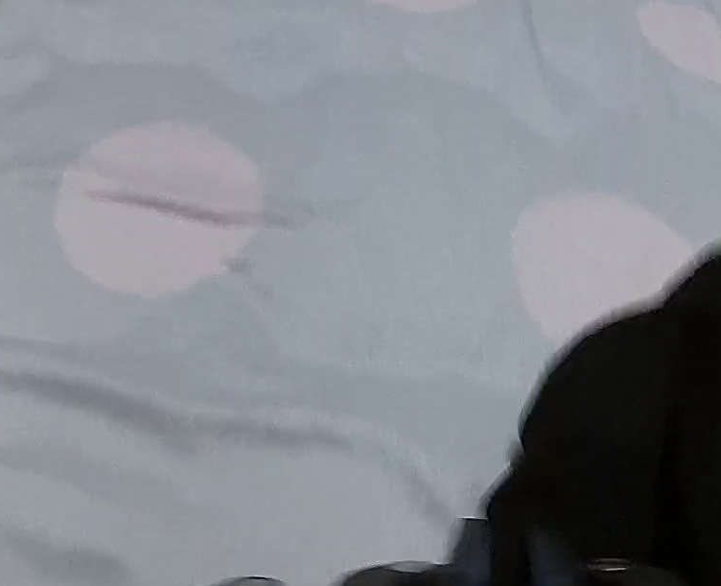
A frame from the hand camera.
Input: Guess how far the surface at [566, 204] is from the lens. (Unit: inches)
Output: 9.4 inches
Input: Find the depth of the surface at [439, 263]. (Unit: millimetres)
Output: 218 millimetres
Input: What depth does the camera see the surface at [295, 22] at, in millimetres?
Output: 290 millimetres
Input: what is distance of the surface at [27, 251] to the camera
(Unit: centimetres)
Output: 21.2 centimetres
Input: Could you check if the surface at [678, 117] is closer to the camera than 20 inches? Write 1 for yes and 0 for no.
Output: 1
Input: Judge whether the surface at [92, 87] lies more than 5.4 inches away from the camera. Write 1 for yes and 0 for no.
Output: 1
